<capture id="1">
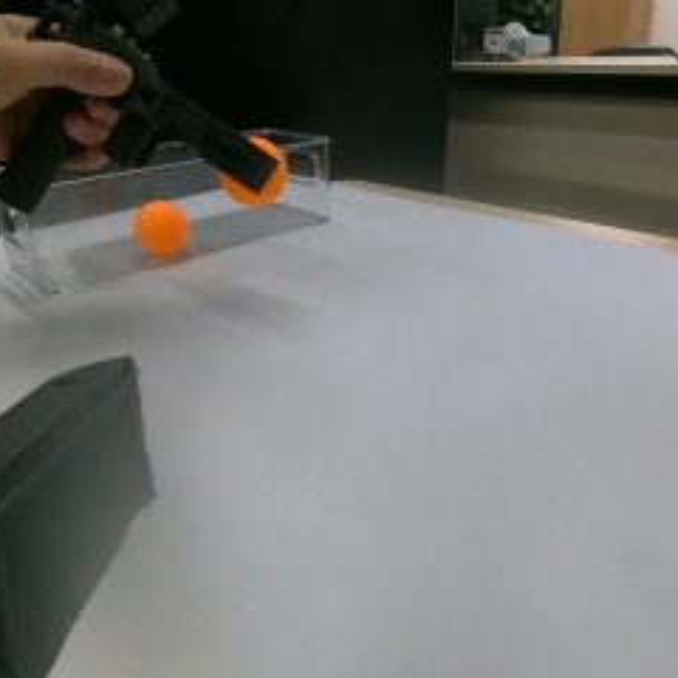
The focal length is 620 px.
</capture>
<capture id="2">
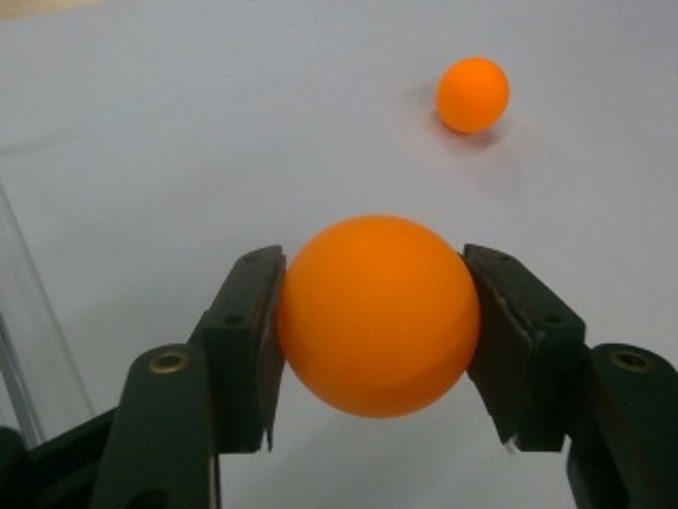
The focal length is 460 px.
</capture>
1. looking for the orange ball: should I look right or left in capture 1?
left
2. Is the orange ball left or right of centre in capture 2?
right
